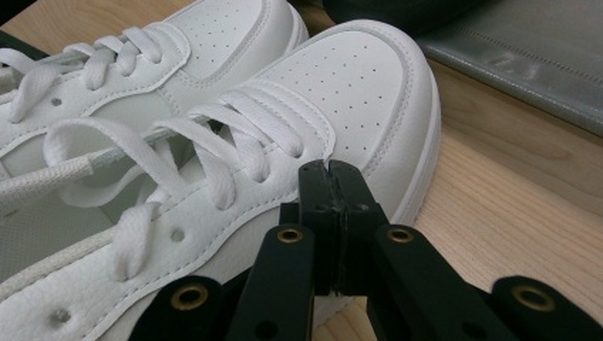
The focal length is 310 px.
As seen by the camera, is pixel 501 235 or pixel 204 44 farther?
pixel 204 44

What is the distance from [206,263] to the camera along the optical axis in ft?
0.29

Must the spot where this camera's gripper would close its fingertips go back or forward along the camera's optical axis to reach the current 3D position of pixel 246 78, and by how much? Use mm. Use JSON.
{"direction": "forward", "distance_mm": 61}

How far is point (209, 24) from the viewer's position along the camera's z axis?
0.17 meters

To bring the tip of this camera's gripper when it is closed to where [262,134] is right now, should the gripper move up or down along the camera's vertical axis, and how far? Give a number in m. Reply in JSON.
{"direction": "up", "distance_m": 0.020}

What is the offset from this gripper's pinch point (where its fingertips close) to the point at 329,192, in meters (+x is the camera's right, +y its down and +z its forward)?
(-0.001, 0.000, -0.027)

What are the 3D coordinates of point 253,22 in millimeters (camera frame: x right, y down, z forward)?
(-27, -84, 175)

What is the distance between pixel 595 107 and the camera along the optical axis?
15.3cm

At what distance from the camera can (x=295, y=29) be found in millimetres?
192

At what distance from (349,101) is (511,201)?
94 mm

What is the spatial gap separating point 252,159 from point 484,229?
0.12 m

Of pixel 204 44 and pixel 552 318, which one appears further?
pixel 204 44

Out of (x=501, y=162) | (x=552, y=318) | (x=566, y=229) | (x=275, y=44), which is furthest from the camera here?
(x=275, y=44)

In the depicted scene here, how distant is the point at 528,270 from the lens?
134 millimetres

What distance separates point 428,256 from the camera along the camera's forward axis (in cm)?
6.3

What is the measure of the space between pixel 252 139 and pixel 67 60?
0.11 m

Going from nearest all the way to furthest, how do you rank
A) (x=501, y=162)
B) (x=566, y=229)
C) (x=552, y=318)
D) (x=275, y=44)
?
(x=552, y=318) < (x=566, y=229) < (x=501, y=162) < (x=275, y=44)

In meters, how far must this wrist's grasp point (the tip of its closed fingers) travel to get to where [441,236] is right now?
0.07

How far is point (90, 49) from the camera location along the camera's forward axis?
0.513ft

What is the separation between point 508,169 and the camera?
156mm

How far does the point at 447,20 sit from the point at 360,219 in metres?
0.17

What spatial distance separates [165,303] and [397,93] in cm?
11.7

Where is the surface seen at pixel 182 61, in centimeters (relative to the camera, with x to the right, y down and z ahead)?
(-6.0, -5.6, 15.8)

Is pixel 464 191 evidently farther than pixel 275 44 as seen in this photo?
No

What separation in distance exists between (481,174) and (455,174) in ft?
0.04

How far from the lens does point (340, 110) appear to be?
5.09 inches

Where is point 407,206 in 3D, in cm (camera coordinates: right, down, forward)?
(4.3, 1.5, 12.4)
